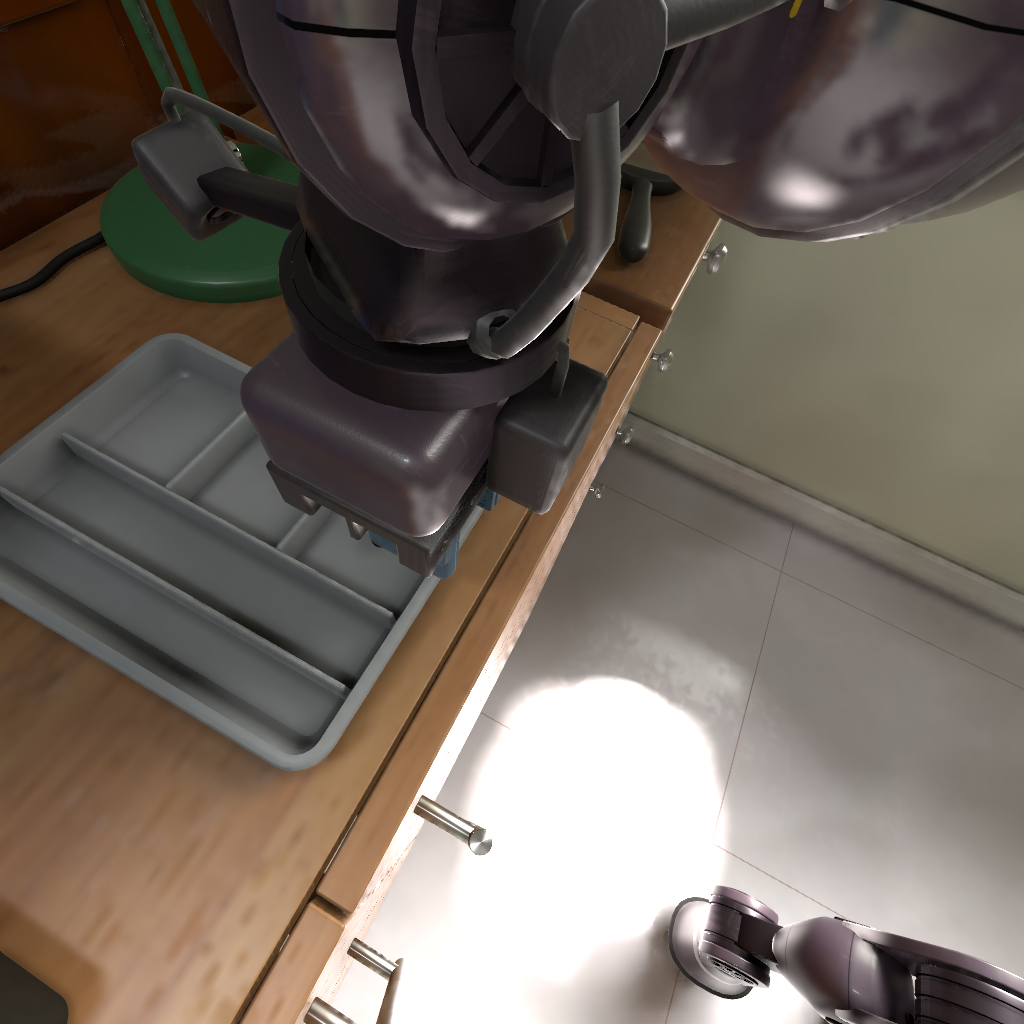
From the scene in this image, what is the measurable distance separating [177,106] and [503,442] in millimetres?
361

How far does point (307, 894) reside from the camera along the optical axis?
21.6 cm

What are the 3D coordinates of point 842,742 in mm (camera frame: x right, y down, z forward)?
(661, 461, 1061)

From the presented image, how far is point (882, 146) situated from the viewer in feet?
0.325

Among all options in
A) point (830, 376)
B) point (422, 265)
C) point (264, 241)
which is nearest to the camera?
point (422, 265)

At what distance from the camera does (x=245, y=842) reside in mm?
218

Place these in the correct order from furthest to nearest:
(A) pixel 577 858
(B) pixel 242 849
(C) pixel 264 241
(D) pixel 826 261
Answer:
(A) pixel 577 858, (D) pixel 826 261, (C) pixel 264 241, (B) pixel 242 849

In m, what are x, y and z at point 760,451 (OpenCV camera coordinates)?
(0.561, -0.137, 1.199)

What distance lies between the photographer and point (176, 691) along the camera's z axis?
0.219 m

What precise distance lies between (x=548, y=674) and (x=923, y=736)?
0.782m

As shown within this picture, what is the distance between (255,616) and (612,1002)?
3.126ft

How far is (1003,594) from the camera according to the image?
1177 mm

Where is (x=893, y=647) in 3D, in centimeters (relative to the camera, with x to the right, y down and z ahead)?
(84.4, 30.0, 117.5)

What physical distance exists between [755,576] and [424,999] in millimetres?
1000

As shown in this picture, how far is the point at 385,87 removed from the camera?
60mm

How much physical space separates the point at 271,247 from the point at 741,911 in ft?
2.751

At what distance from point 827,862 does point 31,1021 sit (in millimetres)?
1162

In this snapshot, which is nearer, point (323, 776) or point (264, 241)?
point (323, 776)

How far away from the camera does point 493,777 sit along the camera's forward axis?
37.71 inches

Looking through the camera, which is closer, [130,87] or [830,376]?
[130,87]

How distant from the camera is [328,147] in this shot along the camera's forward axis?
0.220ft

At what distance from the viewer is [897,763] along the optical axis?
1054mm

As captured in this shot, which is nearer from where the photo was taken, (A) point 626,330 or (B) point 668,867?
(A) point 626,330
